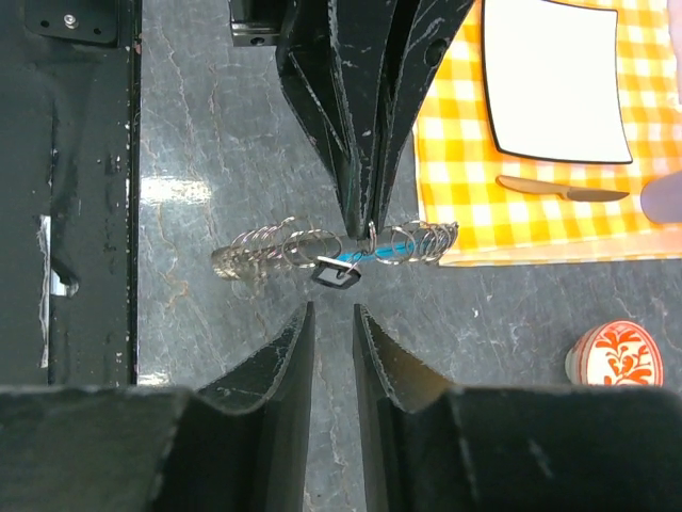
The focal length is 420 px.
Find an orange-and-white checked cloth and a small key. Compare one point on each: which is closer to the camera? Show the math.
Orange-and-white checked cloth: at (507, 226), depth ≈ 49.1 cm
Small key: at (337, 274), depth ≈ 19.6 cm
Comparison: 19.6 < 49.1
Closer: small key
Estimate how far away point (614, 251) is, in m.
0.538
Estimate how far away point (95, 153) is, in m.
0.368
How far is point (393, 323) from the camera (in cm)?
44.0
